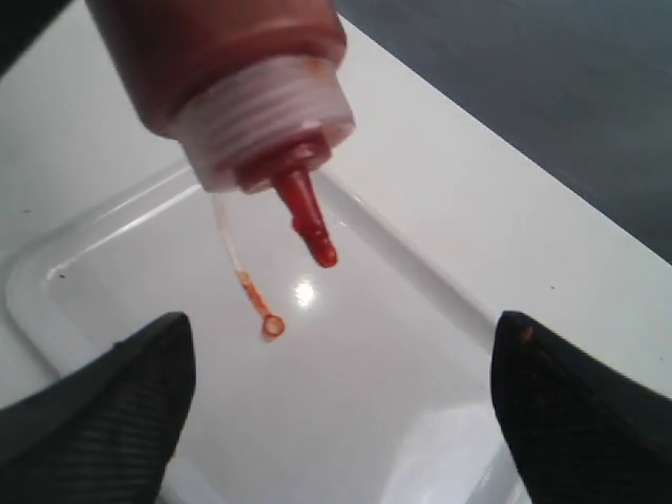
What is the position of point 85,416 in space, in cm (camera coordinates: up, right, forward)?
(-2.6, -3.5, 7.3)

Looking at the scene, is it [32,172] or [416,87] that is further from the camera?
[416,87]

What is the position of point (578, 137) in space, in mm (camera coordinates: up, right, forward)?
(175, 443, 958)

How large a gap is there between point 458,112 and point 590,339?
212 millimetres

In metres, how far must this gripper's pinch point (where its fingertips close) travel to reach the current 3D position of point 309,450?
0.171

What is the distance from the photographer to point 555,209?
1.367ft

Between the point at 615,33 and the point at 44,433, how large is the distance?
0.950m

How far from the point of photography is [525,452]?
0.301 feet

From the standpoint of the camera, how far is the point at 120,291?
0.289 metres

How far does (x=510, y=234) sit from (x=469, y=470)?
175 millimetres

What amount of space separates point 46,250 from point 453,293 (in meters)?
0.245

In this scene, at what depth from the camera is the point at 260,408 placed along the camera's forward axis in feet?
0.903

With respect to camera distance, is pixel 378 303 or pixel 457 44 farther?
pixel 457 44

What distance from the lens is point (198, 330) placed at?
10.6 cm

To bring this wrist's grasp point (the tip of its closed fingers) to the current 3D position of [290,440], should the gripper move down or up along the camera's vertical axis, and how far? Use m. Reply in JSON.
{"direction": "down", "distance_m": 0.075}

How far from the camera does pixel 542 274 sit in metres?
0.375

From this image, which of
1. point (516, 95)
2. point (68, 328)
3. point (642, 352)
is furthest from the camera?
point (516, 95)

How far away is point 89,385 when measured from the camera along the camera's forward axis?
83 mm

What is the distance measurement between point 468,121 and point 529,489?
0.392 meters

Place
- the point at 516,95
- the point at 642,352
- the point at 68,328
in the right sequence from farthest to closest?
the point at 516,95 → the point at 642,352 → the point at 68,328

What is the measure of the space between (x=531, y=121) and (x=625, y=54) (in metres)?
0.206

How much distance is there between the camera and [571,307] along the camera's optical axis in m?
0.366

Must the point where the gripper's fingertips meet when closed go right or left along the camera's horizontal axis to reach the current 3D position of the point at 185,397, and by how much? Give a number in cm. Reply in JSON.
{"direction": "left", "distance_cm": 3.2}

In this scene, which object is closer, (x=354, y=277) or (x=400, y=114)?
(x=354, y=277)

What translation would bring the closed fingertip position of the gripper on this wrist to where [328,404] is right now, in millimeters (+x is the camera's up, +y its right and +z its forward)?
(-61, -6, 165)

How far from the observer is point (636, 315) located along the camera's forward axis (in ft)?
1.238

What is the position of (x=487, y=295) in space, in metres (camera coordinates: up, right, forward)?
(-0.043, 0.102, 0.352)
